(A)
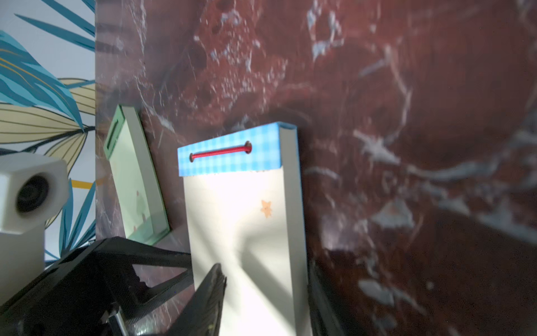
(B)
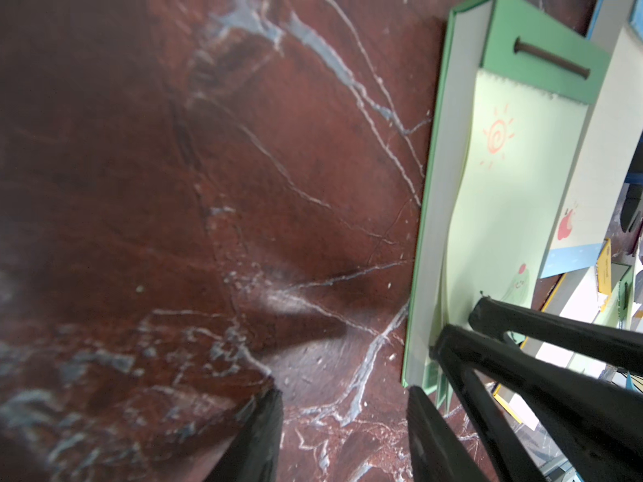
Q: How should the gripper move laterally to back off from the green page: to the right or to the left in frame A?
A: Right
